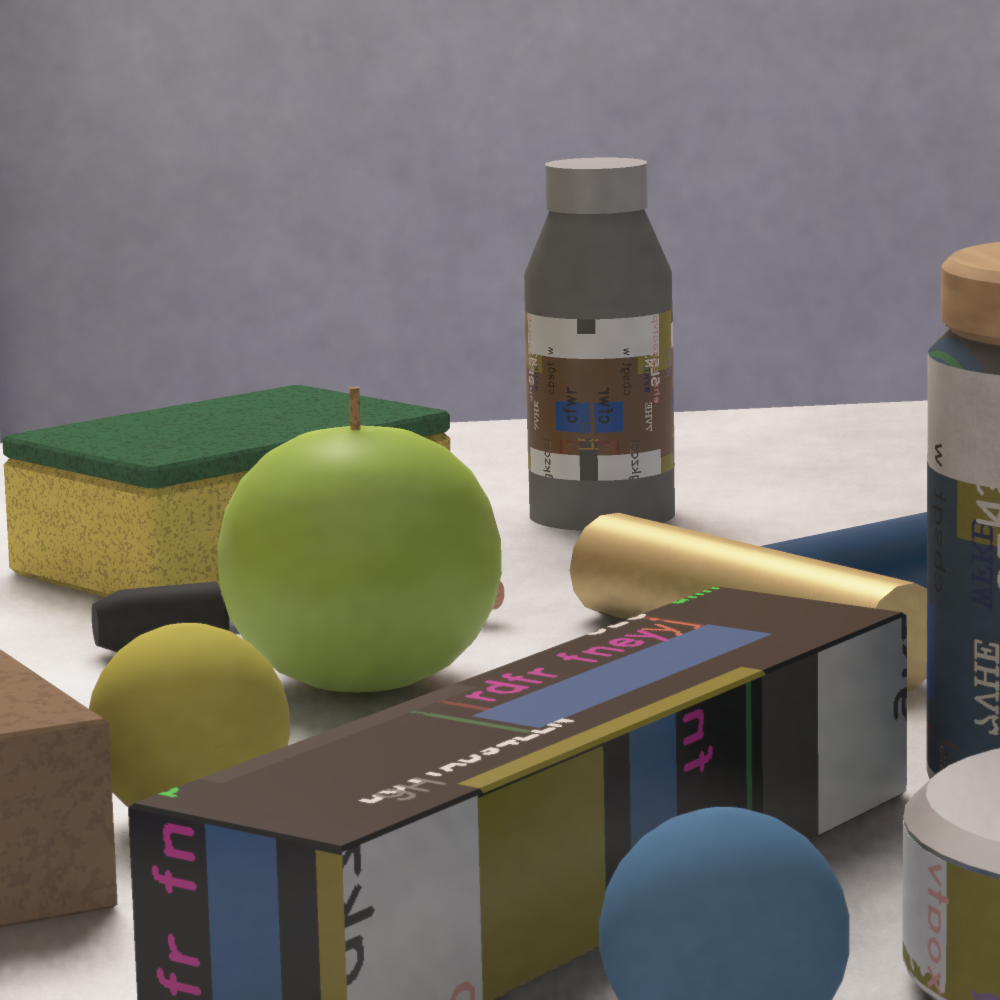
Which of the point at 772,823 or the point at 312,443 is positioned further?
the point at 312,443

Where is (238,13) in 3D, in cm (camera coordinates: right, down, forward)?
(-16.7, -31.0, 216.1)

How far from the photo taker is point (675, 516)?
1.009 meters

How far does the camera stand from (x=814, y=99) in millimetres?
2219

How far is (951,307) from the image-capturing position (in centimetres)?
69.2

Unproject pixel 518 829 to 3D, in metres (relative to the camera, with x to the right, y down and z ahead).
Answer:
(0.003, 0.059, 0.610)

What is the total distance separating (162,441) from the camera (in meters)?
0.933

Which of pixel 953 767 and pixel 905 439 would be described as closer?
pixel 953 767

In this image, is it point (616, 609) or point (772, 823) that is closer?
point (772, 823)

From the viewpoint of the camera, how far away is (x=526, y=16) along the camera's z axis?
86.00 inches

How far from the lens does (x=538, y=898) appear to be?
2.026 ft

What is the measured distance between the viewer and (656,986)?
562 mm

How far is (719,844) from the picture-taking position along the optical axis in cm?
56.5

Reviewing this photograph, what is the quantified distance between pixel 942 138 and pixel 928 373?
1558mm

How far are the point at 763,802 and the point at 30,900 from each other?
14.6 cm

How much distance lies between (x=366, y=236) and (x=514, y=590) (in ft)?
4.257

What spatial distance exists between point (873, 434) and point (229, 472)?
0.951ft

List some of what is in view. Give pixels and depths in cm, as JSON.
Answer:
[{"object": "bottle", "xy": [599, 350], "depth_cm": 98.0}]
